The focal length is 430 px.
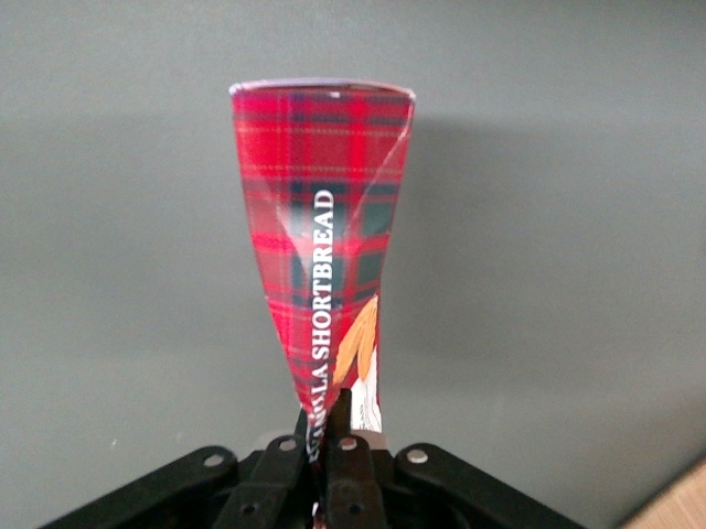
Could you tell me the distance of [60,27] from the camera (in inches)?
12.88

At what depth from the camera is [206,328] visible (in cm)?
44.9

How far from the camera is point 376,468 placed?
4.35 inches

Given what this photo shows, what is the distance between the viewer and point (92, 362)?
1.528ft

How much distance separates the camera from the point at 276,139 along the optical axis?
101mm

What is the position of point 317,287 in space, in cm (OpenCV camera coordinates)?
(-1.0, 0.4, 10.8)

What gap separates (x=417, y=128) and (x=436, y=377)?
0.892ft

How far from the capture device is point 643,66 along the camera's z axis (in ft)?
1.128

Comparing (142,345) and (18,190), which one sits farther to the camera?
(142,345)

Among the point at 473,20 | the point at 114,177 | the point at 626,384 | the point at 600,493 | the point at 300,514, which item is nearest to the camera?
the point at 300,514

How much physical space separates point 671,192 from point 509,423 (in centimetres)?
30.4

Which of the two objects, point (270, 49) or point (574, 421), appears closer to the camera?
point (270, 49)

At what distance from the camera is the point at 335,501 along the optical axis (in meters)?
0.087

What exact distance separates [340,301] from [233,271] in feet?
1.087

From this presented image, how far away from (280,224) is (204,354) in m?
0.400

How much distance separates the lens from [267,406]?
49.7cm

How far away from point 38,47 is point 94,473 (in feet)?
1.604

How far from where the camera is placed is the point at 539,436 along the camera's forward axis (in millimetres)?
524

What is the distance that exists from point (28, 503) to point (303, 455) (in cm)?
66.8

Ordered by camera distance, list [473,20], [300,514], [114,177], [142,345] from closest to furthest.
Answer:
[300,514], [473,20], [114,177], [142,345]

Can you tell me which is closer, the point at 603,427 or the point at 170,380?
the point at 170,380

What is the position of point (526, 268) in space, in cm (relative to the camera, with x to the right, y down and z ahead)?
(16.9, -0.2, 42.2)

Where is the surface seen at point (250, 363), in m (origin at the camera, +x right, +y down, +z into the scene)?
(-0.115, 0.102, 0.469)
